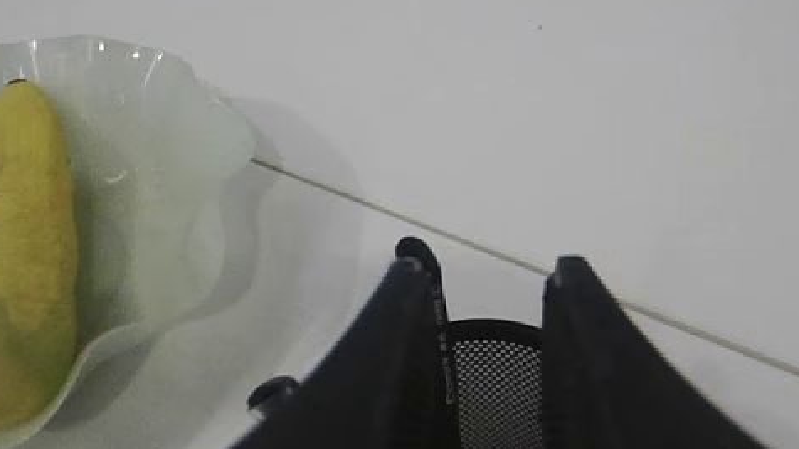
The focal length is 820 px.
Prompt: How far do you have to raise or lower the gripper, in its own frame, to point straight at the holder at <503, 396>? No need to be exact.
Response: Move 11 centimetres down.

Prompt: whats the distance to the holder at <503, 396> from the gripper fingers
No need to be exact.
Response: About 14 centimetres straight-line.

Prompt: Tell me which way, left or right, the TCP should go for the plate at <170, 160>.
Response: Left, as far as I can tell.

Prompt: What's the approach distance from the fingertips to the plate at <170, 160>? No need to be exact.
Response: Looks like 25 centimetres.

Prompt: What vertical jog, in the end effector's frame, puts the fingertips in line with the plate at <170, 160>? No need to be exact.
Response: You'd move 11 centimetres down.

